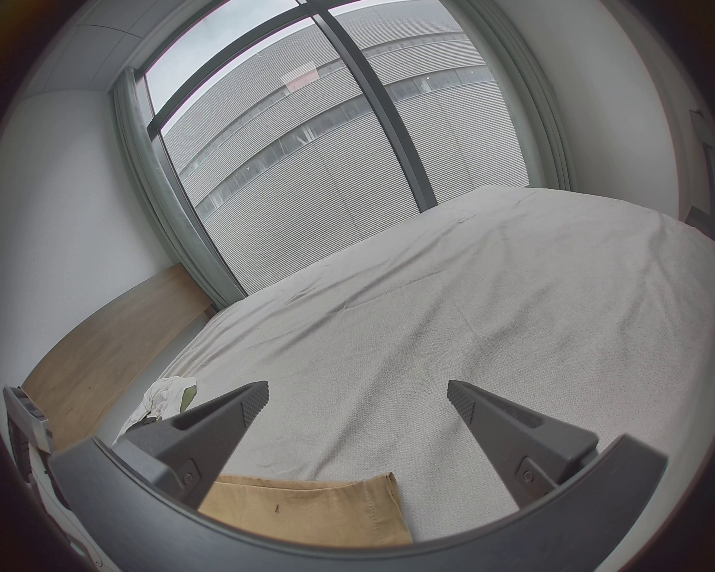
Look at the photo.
From where the picture was taken, the point at x=250, y=443 is about 20.8 centimeters away.
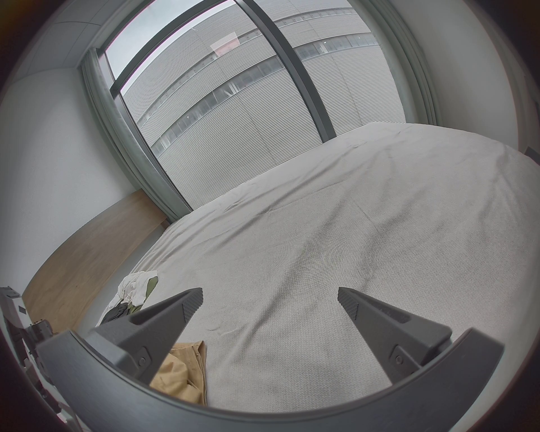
From where the picture was taken, the point at x=139, y=238 is about 91.7 centimeters away.
